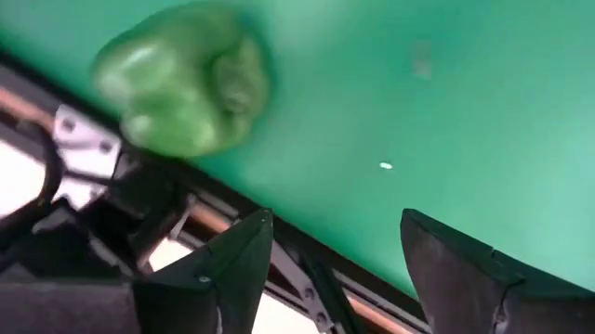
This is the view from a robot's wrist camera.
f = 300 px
**Question:** how far forward must the claw go to be level with the loose green pepper near (181, 92)
Round it. Answer in a sentence.
**Answer:** For the fingertips to be even with the loose green pepper near (181, 92), the arm must advance 6 centimeters.

**Question:** Should you shift left or right to be lined up with the loose green pepper near (181, 92)? Answer in a sentence.
**Answer:** To grasp the loose green pepper near (181, 92), the jaws have to slide left.

**Question:** Along the gripper frame's vertical axis, how far is the loose green pepper near (181, 92) from where the gripper points? Round it. Answer in a sentence.
**Answer:** In the gripper frame, the vertical correction needed to align with the loose green pepper near (181, 92) is 4 centimeters up.

